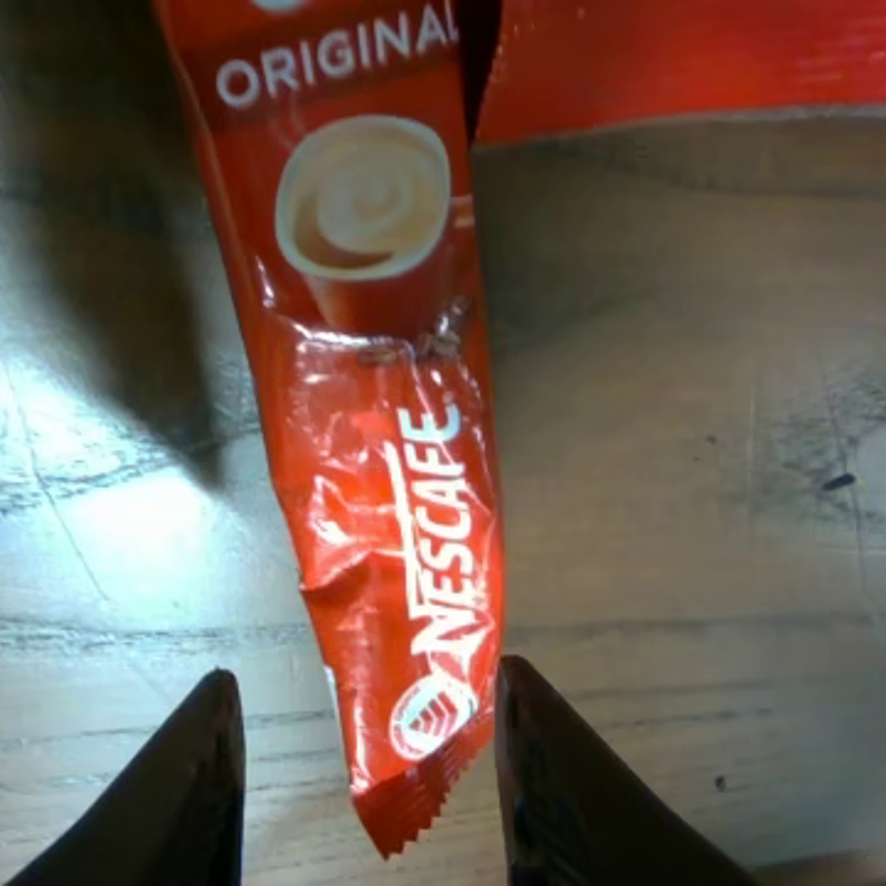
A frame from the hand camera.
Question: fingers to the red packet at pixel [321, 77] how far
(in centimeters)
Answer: 7.1 centimeters

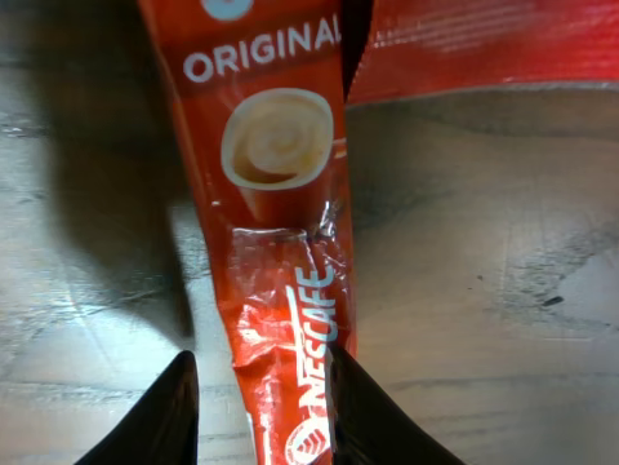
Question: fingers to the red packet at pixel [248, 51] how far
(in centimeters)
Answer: 7.0 centimeters

